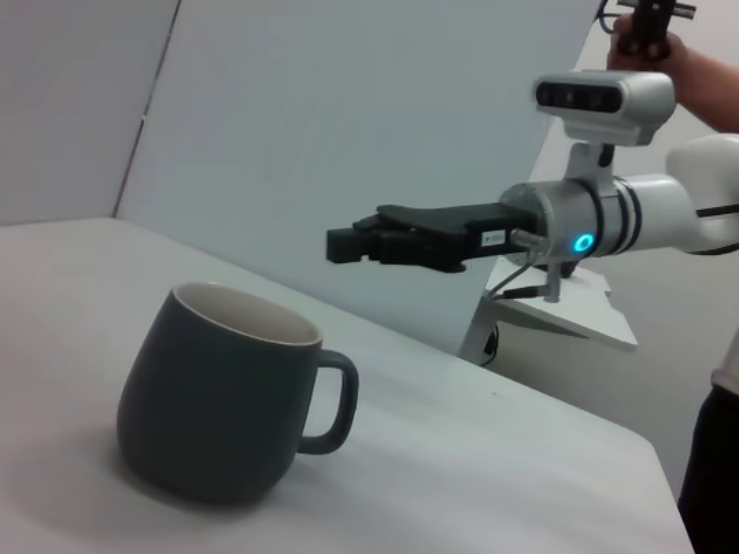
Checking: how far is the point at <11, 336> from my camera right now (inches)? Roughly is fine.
20 in
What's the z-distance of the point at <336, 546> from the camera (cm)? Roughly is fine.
41 cm
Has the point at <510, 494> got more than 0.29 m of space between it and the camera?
yes
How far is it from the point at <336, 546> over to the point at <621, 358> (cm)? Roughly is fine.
206 cm
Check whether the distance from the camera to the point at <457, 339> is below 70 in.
yes
